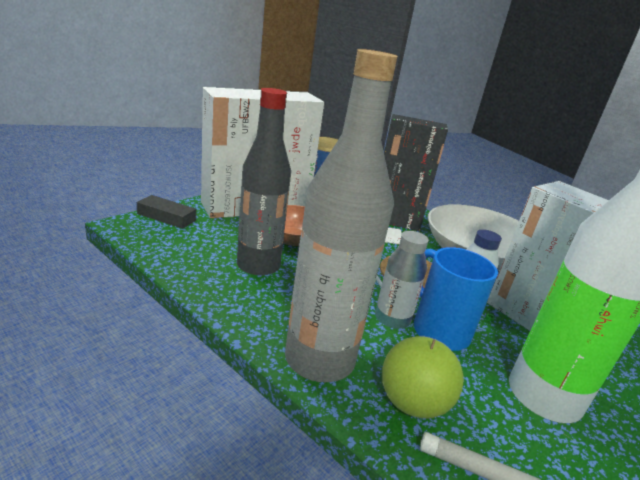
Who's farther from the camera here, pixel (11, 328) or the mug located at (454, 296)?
Between pixel (11, 328) and the mug located at (454, 296), the one lying at greater depth is pixel (11, 328).
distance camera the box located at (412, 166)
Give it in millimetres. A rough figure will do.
From the lens, the box located at (412, 166) is about 730 millimetres away.
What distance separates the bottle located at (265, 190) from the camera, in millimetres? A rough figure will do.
As far as I can tell, the bottle located at (265, 190) is 534 millimetres from the camera.
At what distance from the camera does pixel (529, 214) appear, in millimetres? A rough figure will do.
In this image, the depth of pixel (529, 214) is roughly 538 millimetres.
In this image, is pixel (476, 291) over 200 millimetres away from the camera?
Yes
